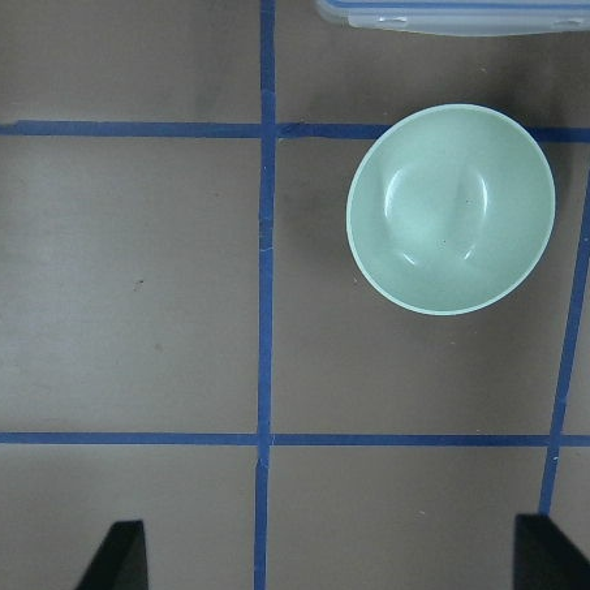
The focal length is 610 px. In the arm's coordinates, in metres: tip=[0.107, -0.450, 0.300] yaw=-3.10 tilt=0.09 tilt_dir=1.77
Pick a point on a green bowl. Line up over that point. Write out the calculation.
Green bowl: pixel (451, 215)
Spot straight below the gripper: (291, 307)
Gap right in the picture ≈ 0.118 m
Gap up in the picture ≈ 0.066 m
Picture right, in the arm's axes = (cos(yaw), sin(yaw)) = (cos(-3.10), sin(-3.10)) = (-0.999, -0.042)
Picture up, in the arm's axes = (-sin(yaw), cos(yaw)) = (0.042, -0.999)
Move = gap right × picture right + gap up × picture up = 0.118 × (-0.999, -0.042) + 0.066 × (0.042, -0.999) = (-0.115, -0.071) m
Goal = tip + move = (0.107, -0.450) + (-0.115, -0.071) = (-0.008, -0.521) m
Length of the move = √((-0.115)² + (-0.071)²) = 0.135 m
Already lined up (within 0.02 m)? 0.135 ≥ 0.02, so no
